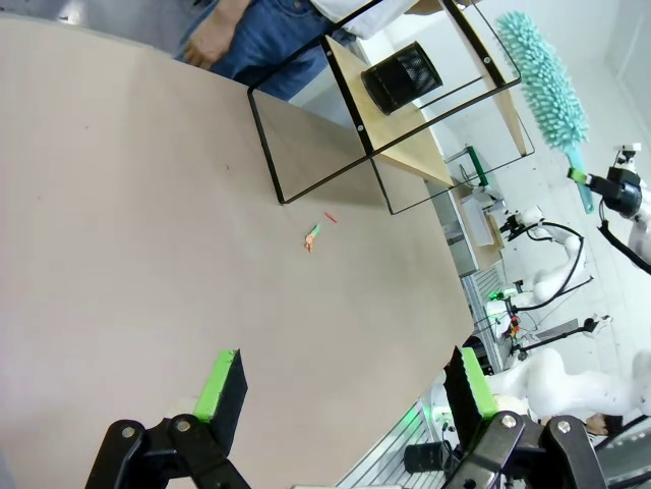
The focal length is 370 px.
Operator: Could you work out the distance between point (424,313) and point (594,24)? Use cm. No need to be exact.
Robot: That's roughly 307 centimeters.
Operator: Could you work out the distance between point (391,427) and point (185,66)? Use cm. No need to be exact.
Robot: That's roughly 68 centimeters.
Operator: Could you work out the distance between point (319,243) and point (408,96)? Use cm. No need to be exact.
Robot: That's roughly 28 centimeters.
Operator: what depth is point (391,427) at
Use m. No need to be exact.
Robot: 0.58 meters, roughly.
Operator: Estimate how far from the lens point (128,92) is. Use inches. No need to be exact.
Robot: Approximately 15 inches.
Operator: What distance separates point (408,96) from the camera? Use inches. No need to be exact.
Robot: Around 20 inches.
